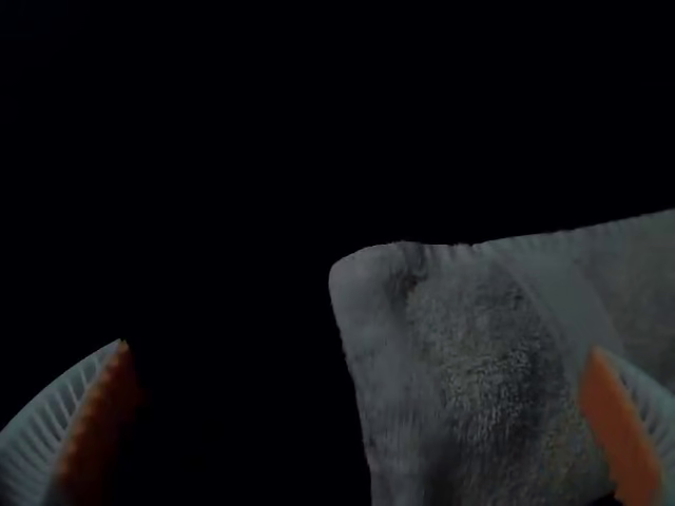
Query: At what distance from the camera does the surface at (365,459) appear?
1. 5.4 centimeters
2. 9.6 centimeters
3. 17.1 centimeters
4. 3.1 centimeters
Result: 3. 17.1 centimeters
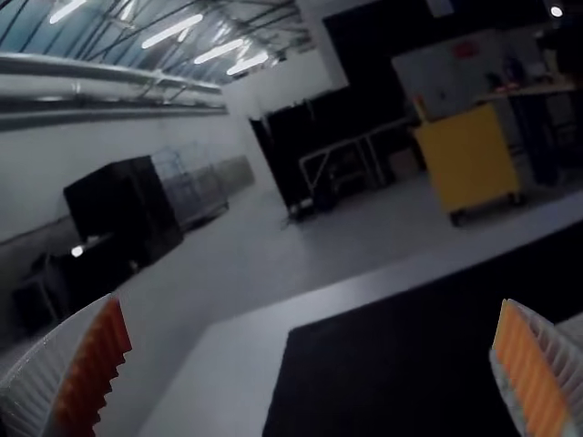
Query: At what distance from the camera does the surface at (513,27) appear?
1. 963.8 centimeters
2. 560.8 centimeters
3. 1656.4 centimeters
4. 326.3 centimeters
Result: 2. 560.8 centimeters
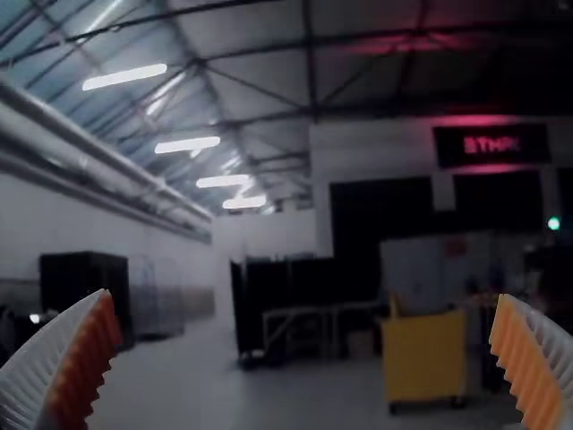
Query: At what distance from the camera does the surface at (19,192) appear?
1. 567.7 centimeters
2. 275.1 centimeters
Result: 1. 567.7 centimeters
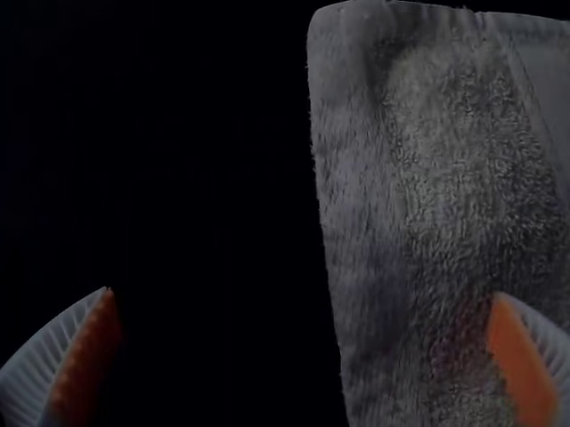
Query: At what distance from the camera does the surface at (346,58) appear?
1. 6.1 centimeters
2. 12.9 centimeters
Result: 2. 12.9 centimeters
